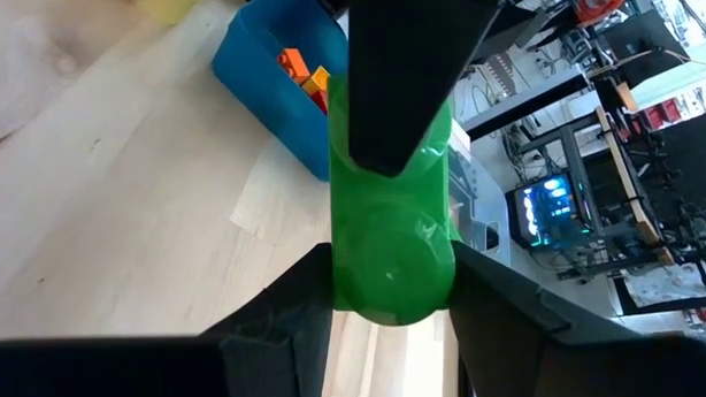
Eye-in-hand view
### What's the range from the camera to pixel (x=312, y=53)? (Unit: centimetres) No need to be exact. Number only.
44

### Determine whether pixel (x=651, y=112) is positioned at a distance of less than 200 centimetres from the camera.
no

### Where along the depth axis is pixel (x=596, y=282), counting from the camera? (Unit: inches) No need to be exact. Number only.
161

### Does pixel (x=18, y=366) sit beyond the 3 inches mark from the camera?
no

